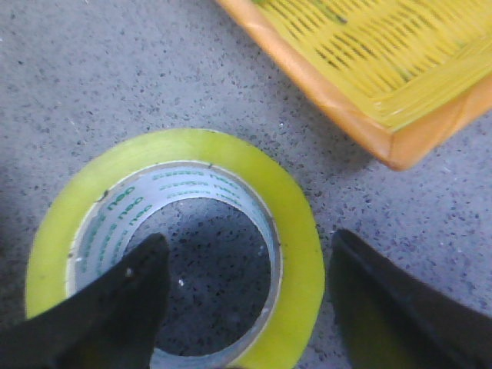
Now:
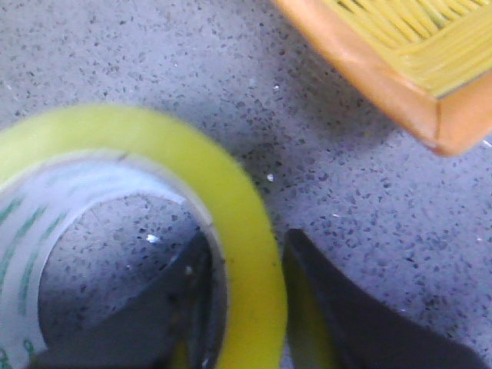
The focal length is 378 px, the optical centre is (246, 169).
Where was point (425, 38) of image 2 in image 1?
[394, 88]
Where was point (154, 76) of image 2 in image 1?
[186, 115]
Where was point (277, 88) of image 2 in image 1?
[281, 125]
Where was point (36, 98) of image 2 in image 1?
[94, 131]
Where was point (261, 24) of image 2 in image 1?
[270, 77]
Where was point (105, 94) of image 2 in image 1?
[148, 128]
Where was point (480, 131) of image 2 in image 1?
[419, 152]
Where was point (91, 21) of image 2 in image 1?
[138, 74]
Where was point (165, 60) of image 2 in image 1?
[195, 103]
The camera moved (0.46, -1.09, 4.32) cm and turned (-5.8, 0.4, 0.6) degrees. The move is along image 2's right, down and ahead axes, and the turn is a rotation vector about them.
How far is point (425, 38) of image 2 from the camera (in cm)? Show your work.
In image 1: (394, 88)
Lens distortion: small
Corrected for the turn = (394, 88) rotated by (5.8, -0.4, -0.6) degrees = (394, 46)
Parallax in x = 394 − 425 = -31 px
Pixels from centre = 394 − 246 = 148 px
Depth = (focal length × move right − pixels from centre × move ahead) / parallax = (378 × 0.46 − 148 × 4.32) / (-31) = (173.88 − 639.36) / (-31) = -465.48 / (-31) = 15.0 cm
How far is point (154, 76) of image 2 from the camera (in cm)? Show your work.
In image 1: (186, 115)
Lens distortion: small
Corrected for the turn = (186, 115) rotated by (5.8, -0.4, -0.6) degrees = (181, 76)
Parallax in x = 181 − 154 = 27 px
Pixels from centre = 181 − 246 = -65 px
Depth = (focal length × move right − pixels from centre × move ahead) / parallax = (378 × 0.46 − (-65) × 4.32) / 27 = (173.88 − (-280.8)) / 27 = 454.68 / 27 = 16.8 cm
